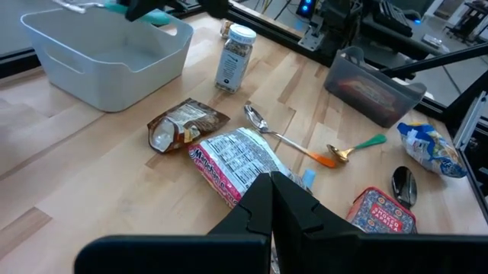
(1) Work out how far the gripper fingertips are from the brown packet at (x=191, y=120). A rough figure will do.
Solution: Around 26 centimeters
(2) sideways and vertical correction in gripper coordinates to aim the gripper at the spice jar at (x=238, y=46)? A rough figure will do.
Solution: 2 centimeters left, then 6 centimeters up
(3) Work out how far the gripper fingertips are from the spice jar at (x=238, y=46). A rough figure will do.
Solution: Around 33 centimeters
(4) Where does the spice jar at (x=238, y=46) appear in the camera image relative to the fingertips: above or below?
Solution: Above
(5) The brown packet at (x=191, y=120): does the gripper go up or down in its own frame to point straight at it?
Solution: Down
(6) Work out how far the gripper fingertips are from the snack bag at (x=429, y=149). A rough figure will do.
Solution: Around 42 centimeters
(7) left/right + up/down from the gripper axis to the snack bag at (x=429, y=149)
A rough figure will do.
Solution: 30 centimeters right, then 10 centimeters down
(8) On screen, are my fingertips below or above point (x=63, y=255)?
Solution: Above
